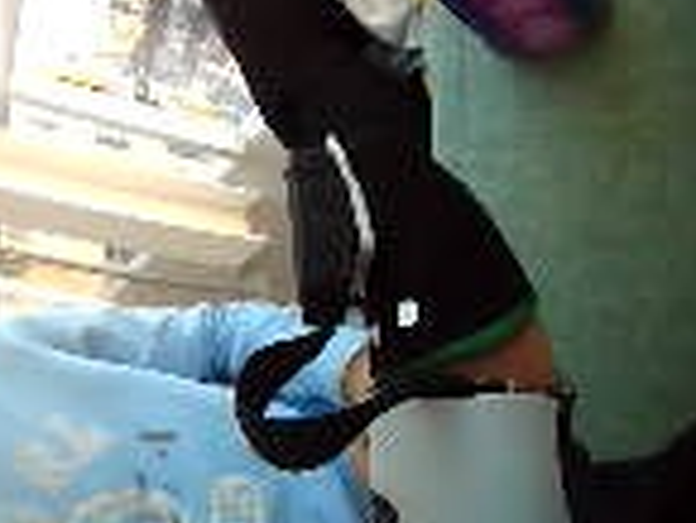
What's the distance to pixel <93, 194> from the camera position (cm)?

Roughly 111.9 centimetres from the viewpoint.

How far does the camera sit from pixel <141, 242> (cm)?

The camera is 126.0 centimetres from pixel <141, 242>.

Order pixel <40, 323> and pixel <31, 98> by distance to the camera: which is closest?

Pixel <40, 323> is closest.

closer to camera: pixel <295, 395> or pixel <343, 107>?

The nearer one is pixel <295, 395>.

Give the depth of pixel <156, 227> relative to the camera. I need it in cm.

The camera is 123.9 centimetres from pixel <156, 227>.

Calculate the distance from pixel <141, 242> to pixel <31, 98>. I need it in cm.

They're about 79.5 centimetres apart.

